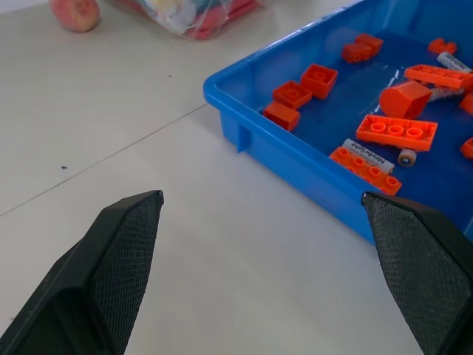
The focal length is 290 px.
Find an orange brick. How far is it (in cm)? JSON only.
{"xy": [286, 117], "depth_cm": 26.8}
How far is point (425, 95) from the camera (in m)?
0.271
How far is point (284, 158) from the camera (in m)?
0.222
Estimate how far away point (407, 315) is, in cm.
7.6
